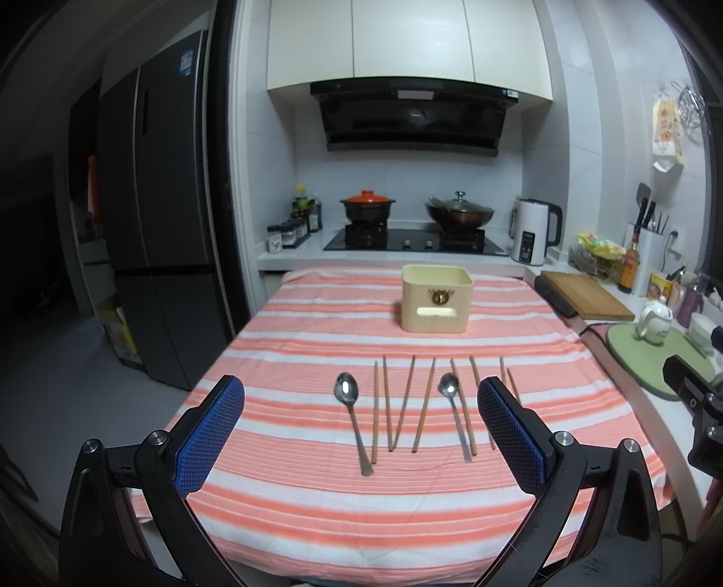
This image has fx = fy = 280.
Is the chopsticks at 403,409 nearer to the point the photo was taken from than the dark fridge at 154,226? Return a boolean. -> True
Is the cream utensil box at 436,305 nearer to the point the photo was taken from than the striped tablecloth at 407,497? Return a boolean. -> False
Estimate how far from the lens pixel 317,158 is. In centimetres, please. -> 137.1 centimetres.
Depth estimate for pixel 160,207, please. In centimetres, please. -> 92.7 centimetres.
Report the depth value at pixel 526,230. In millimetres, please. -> 864 millimetres.
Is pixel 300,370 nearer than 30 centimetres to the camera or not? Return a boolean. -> False
